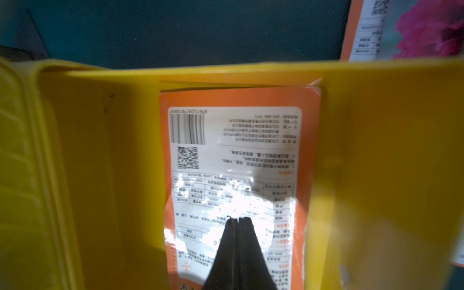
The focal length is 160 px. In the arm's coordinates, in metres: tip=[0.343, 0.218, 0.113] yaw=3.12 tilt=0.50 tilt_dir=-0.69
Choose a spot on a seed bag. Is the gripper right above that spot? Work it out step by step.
Seed bag: at (233, 150)
Going straight down, the gripper lands at: (256, 201)
Error right in the picture: about -0.017 m
Error up in the picture: about 0.037 m
Picture right, in the arm's axes = (cos(yaw), sin(yaw)) = (cos(3.12), sin(3.12)) = (-1.000, 0.022)
Picture up, in the arm's axes = (-sin(yaw), cos(yaw)) = (-0.022, -1.000)
Move = error right * picture right + error up * picture up = -0.017 * (-1.000, 0.022) + 0.037 * (-0.022, -1.000) = (0.016, -0.037) m
Target = tip + move = (0.343, 0.218) + (0.016, -0.037) = (0.359, 0.181) m
Length of the move = sqrt(0.016^2 + (-0.037)^2) = 0.040 m
Lined up (within 0.02 m)? 0.040 >= 0.02, so no
